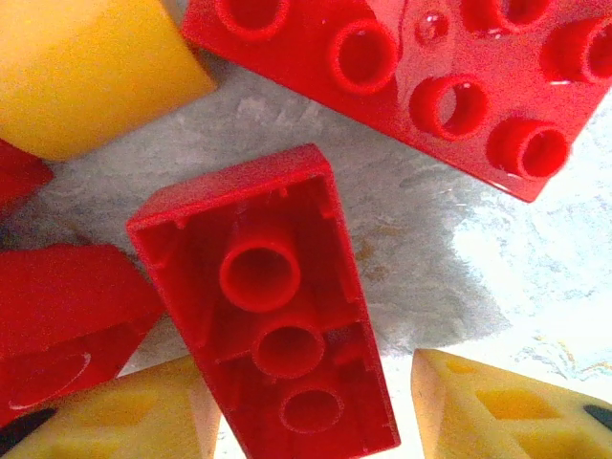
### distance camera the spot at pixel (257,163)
7.1cm

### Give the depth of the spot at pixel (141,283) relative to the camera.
7.8cm

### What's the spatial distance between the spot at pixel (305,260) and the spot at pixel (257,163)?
2.1cm

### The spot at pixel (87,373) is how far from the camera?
7.0cm

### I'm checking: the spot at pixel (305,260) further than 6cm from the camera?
yes

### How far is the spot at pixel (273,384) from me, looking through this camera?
7.4cm

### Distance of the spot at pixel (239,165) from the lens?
7.4cm

